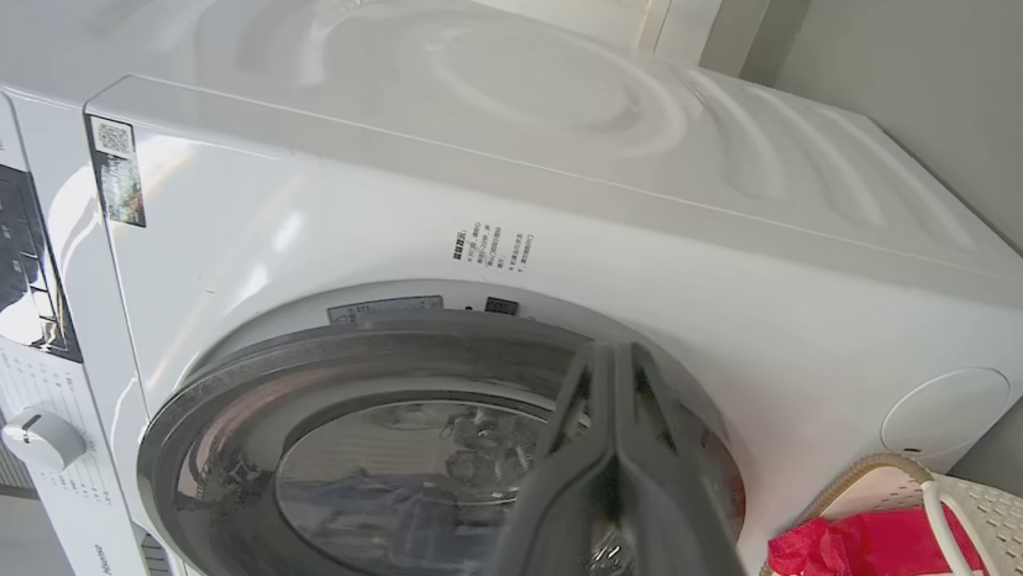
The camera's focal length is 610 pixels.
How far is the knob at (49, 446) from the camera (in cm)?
46.6
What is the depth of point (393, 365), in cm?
40.2
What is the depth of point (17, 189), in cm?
36.8
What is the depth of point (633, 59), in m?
0.740
